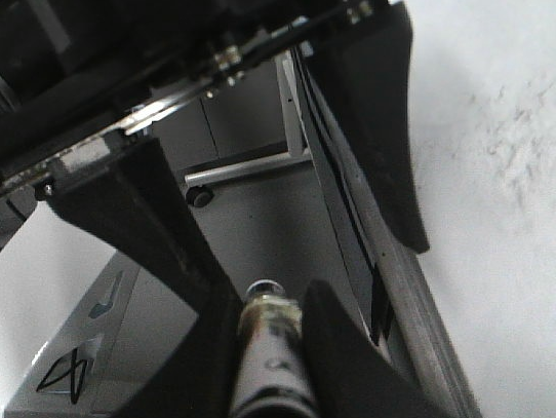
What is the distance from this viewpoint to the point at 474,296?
0.214 meters

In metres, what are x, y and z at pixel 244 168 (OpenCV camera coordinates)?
(-0.087, -0.104, 1.302)

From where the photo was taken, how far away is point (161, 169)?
15.4 centimetres

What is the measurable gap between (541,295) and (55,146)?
0.174 meters

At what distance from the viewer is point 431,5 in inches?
10.36

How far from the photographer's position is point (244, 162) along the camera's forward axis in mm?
1292

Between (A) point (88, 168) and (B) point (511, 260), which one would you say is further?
(B) point (511, 260)

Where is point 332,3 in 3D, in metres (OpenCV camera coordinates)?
(0.015, -0.057, 0.137)

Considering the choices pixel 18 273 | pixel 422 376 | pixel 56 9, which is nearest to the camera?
pixel 56 9

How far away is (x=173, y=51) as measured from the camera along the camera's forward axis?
0.395 feet

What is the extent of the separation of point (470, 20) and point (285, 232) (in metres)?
1.049

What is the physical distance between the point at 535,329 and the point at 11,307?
1.285 ft

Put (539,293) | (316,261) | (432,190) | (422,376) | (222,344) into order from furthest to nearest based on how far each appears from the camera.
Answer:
(316,261), (432,190), (422,376), (539,293), (222,344)

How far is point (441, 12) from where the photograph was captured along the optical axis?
0.256 m

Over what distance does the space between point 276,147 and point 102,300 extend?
883 millimetres

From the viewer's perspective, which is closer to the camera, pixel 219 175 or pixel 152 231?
pixel 152 231

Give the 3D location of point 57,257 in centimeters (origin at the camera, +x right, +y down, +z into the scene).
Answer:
(-18.0, 3.9, 41.0)

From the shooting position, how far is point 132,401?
0.231 ft

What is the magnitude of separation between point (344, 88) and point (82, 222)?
0.261ft

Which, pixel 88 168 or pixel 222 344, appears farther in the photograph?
pixel 88 168

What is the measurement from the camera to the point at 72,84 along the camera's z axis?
0.408 feet

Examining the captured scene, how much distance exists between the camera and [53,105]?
0.126m

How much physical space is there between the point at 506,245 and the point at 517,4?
0.106 m
